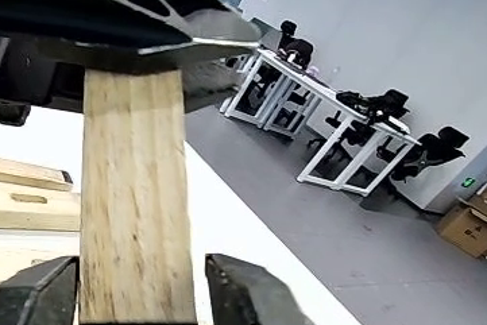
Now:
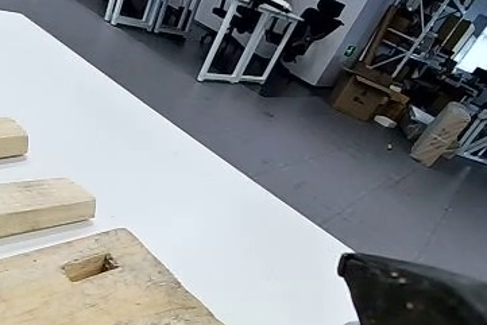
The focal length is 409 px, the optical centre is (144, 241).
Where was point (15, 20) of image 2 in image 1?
hidden
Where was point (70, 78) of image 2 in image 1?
hidden
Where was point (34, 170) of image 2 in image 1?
hidden
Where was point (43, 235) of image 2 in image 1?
hidden
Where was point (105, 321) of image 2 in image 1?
out of view
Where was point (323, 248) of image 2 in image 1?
out of view
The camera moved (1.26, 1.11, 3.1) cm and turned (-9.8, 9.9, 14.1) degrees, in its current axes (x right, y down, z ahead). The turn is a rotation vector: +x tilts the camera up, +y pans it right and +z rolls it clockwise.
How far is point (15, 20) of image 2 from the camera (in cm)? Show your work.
Match in image 1: hidden, so can't triangulate
Depth by eye ≈ 62.5 cm
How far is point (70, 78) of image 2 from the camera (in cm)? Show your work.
Match in image 1: hidden, so can't triangulate
Depth by eye ≈ 52.3 cm
